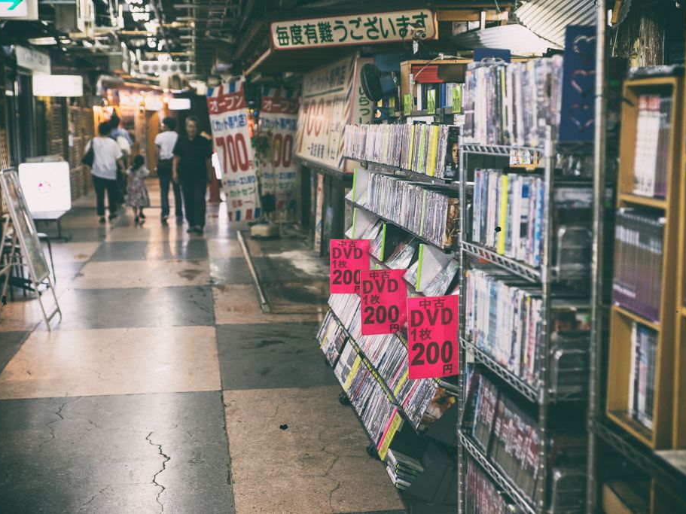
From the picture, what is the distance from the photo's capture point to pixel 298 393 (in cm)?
632

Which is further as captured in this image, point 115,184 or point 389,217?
point 115,184

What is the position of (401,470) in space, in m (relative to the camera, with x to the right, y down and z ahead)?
(0.34, 1.23, 4.58)

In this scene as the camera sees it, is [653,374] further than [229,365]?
No

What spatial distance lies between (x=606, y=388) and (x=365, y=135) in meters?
3.67

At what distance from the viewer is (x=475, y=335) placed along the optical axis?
3.56 m

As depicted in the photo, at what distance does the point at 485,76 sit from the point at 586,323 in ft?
3.75

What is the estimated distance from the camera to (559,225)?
2879 mm

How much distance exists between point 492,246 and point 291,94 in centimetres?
1166

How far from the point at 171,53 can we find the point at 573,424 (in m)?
22.7

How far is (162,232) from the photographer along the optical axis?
1505 centimetres

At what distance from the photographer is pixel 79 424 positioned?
5.66m

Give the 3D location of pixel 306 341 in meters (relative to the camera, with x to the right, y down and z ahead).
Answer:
(-0.35, 0.82, 7.74)

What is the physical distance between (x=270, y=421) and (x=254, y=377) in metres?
0.99

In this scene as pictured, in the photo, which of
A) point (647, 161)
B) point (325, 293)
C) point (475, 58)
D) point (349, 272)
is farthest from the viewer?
point (325, 293)

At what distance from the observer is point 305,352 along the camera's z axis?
7377 millimetres

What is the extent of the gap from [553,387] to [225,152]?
32.1 feet

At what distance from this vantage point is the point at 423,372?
4.10 metres

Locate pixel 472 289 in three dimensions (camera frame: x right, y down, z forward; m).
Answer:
(0.58, 0.15, 3.59)

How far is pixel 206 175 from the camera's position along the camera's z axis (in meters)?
14.8

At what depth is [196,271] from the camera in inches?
444

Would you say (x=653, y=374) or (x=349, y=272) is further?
(x=349, y=272)

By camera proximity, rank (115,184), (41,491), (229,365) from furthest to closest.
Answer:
(115,184), (229,365), (41,491)
